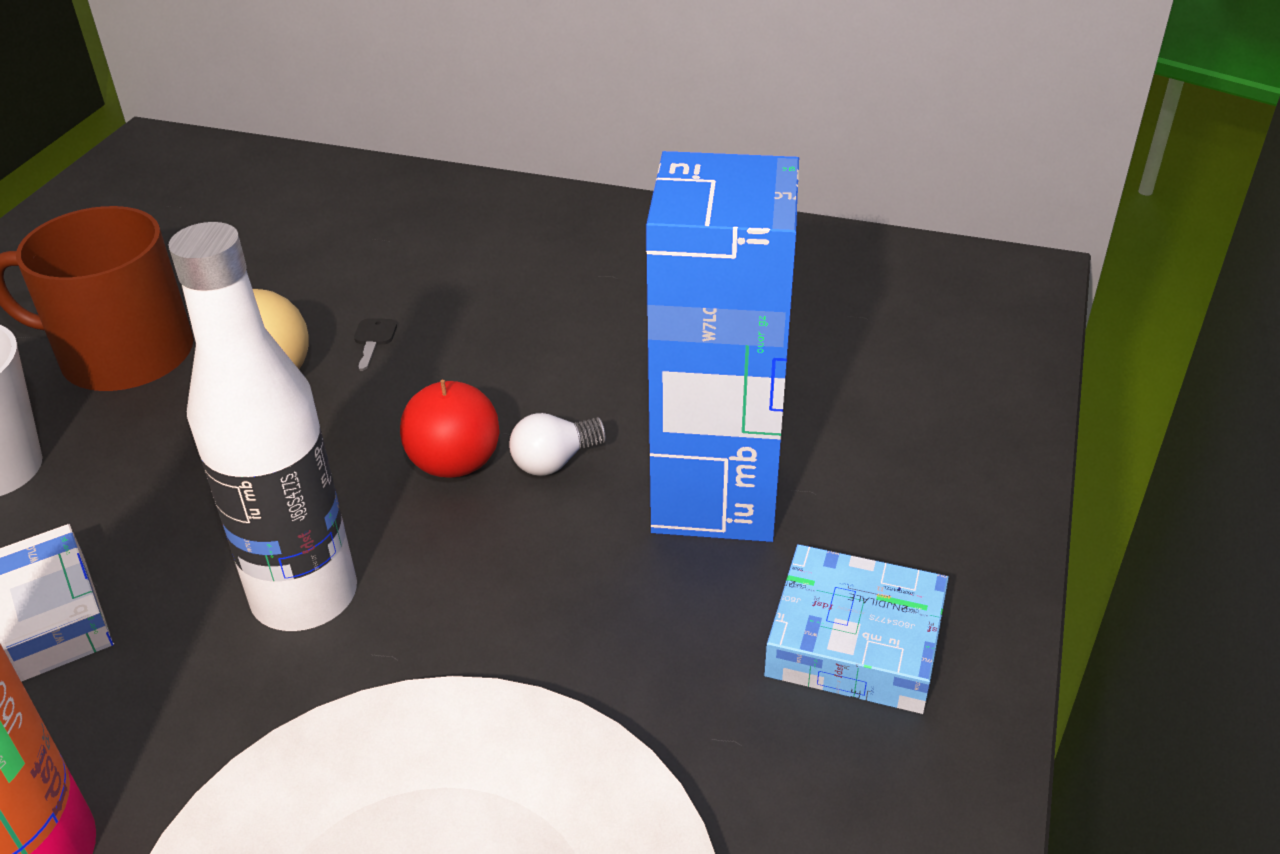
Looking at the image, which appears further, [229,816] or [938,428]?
[938,428]

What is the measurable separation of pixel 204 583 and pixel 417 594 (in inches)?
4.85

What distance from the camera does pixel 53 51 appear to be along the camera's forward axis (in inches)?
112.23

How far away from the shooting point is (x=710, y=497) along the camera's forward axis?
712 millimetres

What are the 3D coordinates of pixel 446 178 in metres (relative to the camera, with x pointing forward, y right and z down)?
(1.059, -0.164, -0.210)

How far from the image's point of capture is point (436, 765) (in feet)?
2.000

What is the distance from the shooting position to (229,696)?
652mm

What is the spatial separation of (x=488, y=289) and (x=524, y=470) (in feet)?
0.705

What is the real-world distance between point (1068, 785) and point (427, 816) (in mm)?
836

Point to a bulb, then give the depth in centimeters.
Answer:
[551, 441], 75.2 centimeters

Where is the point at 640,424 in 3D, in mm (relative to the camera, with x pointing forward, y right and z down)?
(812, 0, -2)

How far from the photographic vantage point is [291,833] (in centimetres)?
58.3

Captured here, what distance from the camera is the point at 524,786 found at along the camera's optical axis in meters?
0.601

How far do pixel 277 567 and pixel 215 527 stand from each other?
115mm

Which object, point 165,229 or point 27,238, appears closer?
point 27,238

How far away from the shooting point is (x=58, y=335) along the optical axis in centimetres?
82.4

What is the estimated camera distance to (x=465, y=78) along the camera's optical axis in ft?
3.359

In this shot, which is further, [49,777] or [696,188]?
[696,188]
